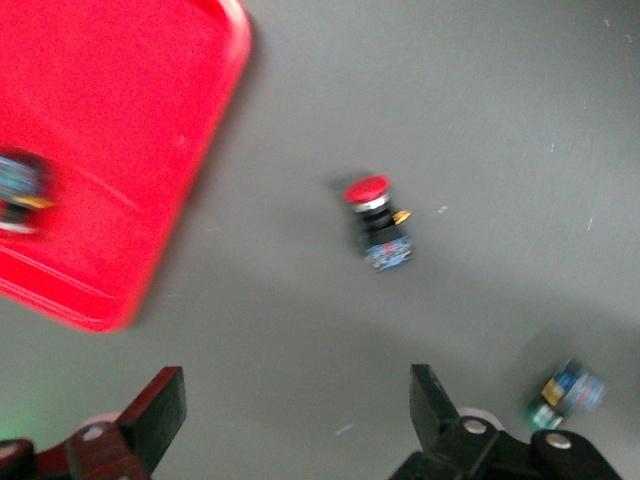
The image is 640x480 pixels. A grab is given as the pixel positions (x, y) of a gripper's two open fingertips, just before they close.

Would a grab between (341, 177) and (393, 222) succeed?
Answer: No

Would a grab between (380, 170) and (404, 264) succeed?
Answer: Yes

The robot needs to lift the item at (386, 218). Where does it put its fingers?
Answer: [[344, 238], [414, 197]]

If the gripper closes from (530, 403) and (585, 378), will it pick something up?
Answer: No

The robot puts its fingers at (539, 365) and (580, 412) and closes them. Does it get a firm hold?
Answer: Yes

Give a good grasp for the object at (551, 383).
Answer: [[538, 366], [577, 414]]

